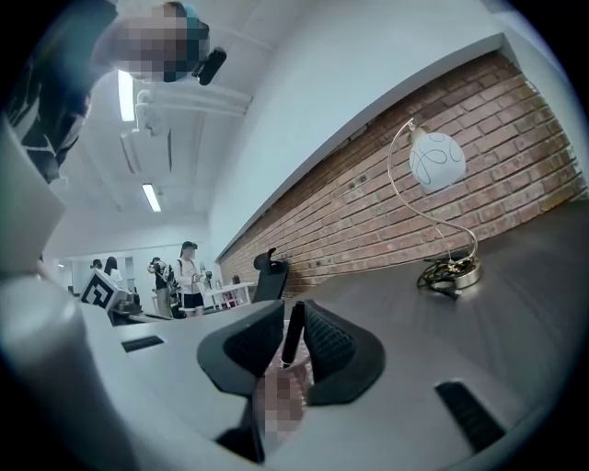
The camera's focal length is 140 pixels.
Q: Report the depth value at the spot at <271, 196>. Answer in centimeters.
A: Somewhere near 107.1 centimeters.
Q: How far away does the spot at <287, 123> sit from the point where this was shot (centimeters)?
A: The spot at <287, 123> sits about 82.8 centimeters away.
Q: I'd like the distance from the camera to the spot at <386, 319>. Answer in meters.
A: 0.215 meters or so.
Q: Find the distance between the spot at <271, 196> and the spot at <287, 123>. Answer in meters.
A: approx 0.555 meters
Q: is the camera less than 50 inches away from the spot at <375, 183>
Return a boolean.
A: true
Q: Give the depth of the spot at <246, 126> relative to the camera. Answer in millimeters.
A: 1392 millimeters from the camera.
